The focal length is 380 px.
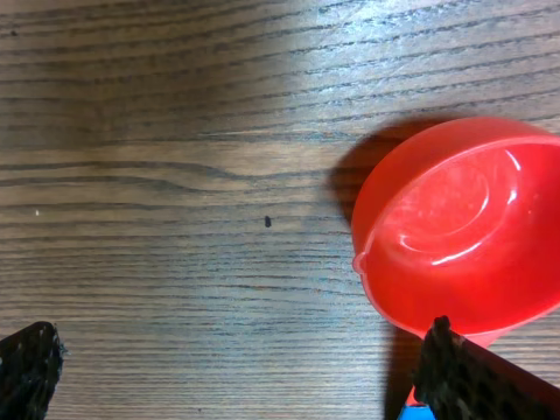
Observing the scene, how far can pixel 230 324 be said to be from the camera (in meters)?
0.149

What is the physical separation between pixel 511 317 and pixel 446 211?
0.036m

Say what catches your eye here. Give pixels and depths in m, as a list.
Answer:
- scoop (488, 233): 0.130 m

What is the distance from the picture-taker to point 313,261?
13.9 cm

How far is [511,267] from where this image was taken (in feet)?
0.410

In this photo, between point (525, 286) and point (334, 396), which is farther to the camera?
point (334, 396)

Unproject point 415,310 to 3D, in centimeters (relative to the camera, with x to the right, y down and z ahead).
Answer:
(4.2, 3.1, 12.1)

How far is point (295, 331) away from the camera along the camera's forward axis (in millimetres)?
152

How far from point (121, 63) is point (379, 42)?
7.5 cm

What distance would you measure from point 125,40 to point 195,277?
8.3 cm

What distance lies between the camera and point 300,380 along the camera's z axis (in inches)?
6.41

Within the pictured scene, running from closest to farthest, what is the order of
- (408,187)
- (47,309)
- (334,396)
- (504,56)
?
(408,187) < (504,56) < (47,309) < (334,396)

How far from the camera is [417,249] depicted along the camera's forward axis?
5.26 inches

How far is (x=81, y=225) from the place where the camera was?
12.9 cm

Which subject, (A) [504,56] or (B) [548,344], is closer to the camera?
(A) [504,56]

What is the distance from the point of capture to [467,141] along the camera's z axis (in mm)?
91

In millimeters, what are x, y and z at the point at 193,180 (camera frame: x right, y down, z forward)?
(-29, -10, 124)

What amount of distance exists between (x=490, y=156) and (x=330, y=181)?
0.047m
